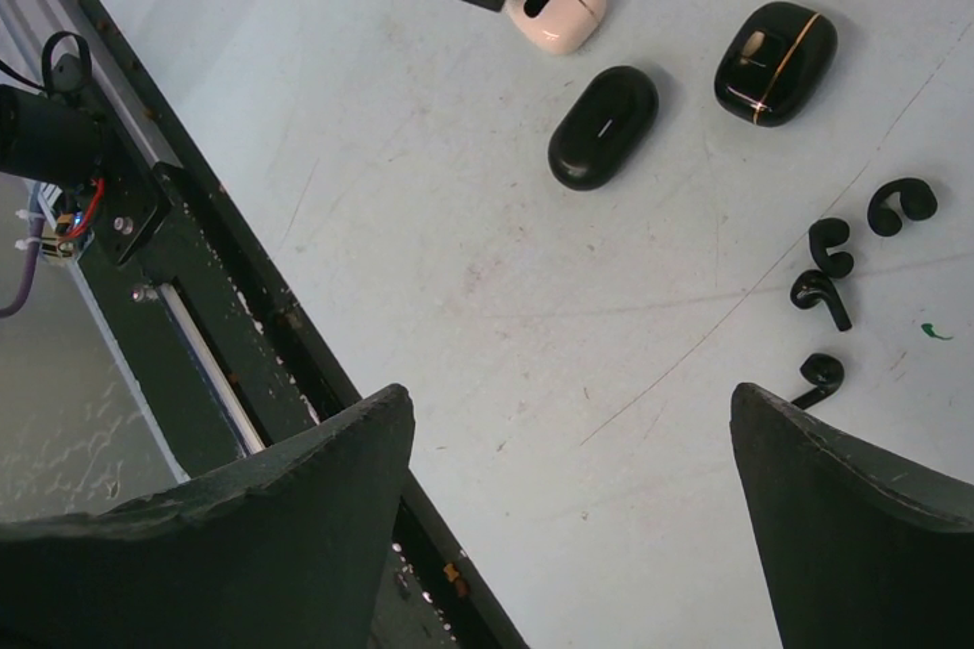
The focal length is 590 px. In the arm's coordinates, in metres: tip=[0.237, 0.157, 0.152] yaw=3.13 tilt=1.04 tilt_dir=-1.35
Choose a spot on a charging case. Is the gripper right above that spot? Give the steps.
Charging case: pixel (556, 37)
Spot straight below the gripper: (685, 391)
Gap right in the image ≈ -0.056 m
Gap up in the image ≈ 0.183 m
Image right, in the arm's axes = (cos(yaw), sin(yaw)) = (cos(3.13), sin(3.13)) = (-1.000, 0.012)
Image up, in the arm's axes = (-sin(yaw), cos(yaw)) = (-0.012, -1.000)
Move = gap right × image right + gap up × image up = -0.056 × (-1.000, 0.012) + 0.183 × (-0.012, -1.000) = (0.054, -0.184) m
Target = tip + move = (0.237, 0.157) + (0.054, -0.184) = (0.291, -0.027) m
Distance to move = √(0.054² + (-0.184)²) = 0.192 m
Lined up (within 0.02 m)? 0.192 ≥ 0.02, so no
